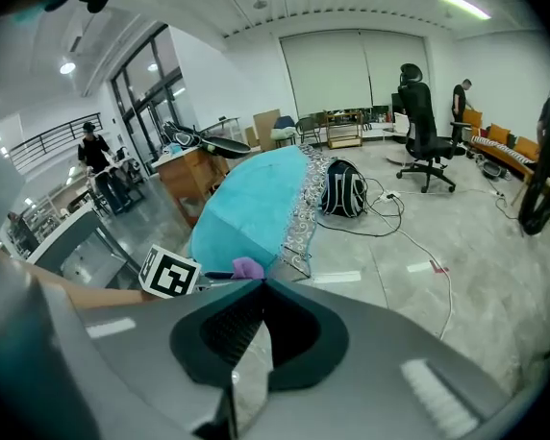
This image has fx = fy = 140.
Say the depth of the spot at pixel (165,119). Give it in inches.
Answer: 122.1
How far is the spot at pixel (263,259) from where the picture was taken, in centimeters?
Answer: 33.4
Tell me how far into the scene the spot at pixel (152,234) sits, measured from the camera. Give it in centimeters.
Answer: 104.3
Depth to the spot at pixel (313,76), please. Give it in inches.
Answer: 86.6
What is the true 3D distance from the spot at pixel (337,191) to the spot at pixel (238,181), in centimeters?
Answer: 77.9
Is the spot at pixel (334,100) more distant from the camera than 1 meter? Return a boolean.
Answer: true
